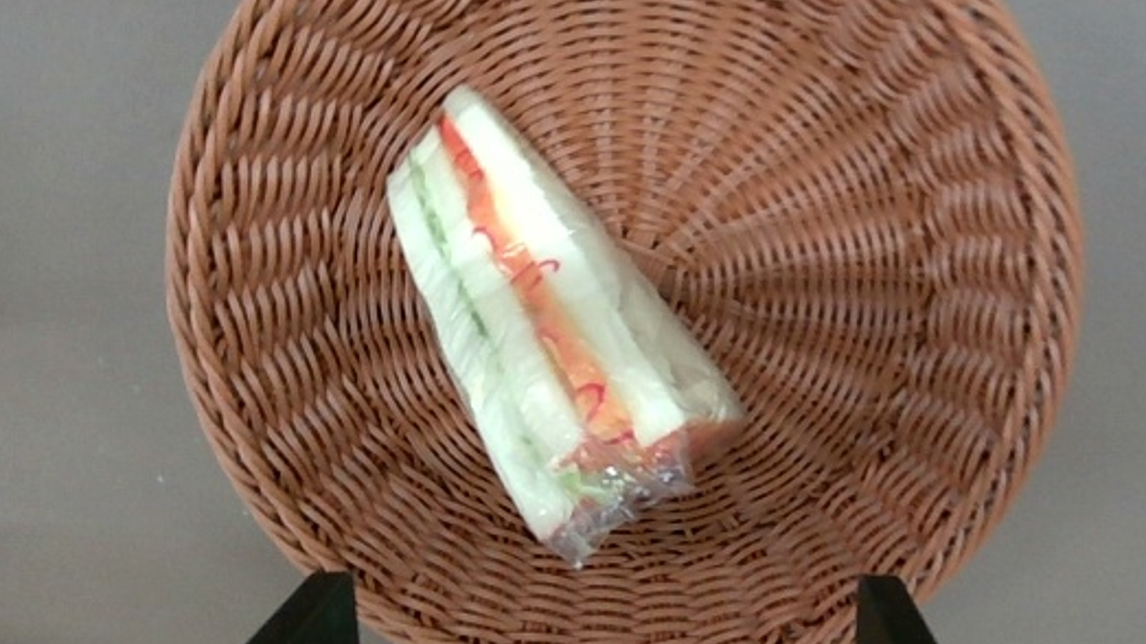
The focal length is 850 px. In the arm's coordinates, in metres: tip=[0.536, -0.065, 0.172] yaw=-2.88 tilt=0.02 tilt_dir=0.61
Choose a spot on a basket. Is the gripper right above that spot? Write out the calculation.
Basket: pixel (890, 64)
Spot straight below the gripper: (628, 500)
Offset right in the image ≈ 0.083 m
Offset up in the image ≈ 0.113 m
Image right, in the arm's axes = (cos(yaw), sin(yaw)) = (cos(-2.88), sin(-2.88)) = (-0.966, -0.259)
Image up, in the arm's axes = (-sin(yaw), cos(yaw)) = (0.259, -0.966)
Move = offset right * image right + offset up * image up = 0.083 * (-0.966, -0.259) + 0.113 * (0.259, -0.966) = (-0.051, -0.131) m
Goal = tip + move = (0.536, -0.065) + (-0.051, -0.131) = (0.485, -0.196) m
Length of the move = sqrt((-0.051)^2 + (-0.131)^2) = 0.141 m
Lined up (within 0.02 m)? 0.141 >= 0.02, so no
